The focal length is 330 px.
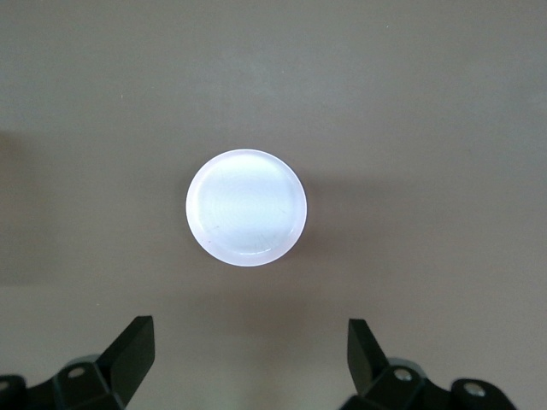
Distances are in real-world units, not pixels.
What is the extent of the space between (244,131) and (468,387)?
444 millimetres

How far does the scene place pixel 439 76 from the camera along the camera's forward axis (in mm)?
475

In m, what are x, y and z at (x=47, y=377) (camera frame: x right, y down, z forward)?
(-0.414, 0.311, 0.594)

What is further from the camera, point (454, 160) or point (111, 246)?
point (111, 246)

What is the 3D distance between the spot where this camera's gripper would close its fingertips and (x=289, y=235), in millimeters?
359

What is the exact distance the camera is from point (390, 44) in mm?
466

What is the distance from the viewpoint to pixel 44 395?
0.101 m

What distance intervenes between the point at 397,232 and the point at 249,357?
1.095 feet

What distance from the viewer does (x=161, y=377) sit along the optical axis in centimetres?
59.3

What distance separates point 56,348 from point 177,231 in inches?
12.50

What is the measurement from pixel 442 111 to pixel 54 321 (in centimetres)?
72.2

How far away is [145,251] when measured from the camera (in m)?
0.539

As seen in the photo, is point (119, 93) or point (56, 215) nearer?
point (119, 93)

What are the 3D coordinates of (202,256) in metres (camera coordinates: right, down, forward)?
(-0.120, 0.082, 0.540)

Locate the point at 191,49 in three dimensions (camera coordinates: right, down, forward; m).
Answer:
(-0.121, -0.225, 0.469)

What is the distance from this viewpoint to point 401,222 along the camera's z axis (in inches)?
20.65

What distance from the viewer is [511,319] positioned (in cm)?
56.0

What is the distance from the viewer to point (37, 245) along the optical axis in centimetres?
53.8

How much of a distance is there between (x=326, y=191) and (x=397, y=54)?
22.2 centimetres

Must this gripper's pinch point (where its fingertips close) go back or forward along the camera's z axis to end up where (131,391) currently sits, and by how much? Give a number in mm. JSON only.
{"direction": "back", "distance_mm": 36}

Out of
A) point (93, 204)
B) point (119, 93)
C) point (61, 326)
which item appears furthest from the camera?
point (61, 326)

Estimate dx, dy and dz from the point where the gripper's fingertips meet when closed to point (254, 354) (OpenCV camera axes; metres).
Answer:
(-0.027, 0.201, 0.416)

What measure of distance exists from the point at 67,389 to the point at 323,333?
0.520m

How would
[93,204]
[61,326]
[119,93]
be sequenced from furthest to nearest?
1. [61,326]
2. [93,204]
3. [119,93]

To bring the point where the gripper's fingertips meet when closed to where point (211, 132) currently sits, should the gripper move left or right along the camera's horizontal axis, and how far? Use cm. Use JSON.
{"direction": "left", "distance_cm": 8.5}

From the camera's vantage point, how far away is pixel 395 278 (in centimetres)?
54.6
